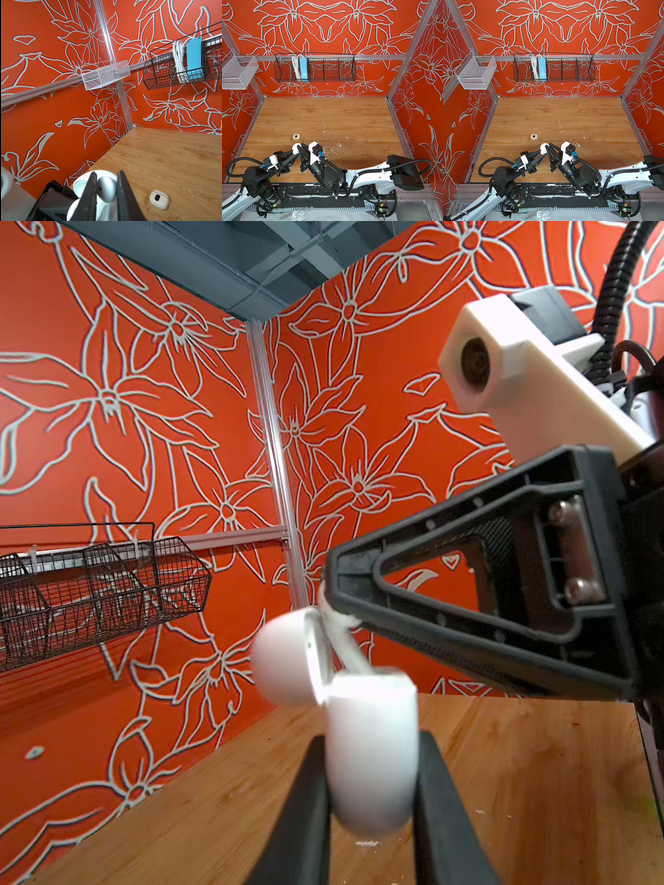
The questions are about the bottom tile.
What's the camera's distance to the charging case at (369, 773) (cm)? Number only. 7.3
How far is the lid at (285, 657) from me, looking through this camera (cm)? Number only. 8.8
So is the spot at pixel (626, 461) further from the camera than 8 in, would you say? Nope.
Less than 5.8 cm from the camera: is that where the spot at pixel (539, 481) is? Nope.
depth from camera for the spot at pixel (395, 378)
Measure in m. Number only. 0.831
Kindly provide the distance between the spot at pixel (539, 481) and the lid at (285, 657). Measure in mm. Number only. 86
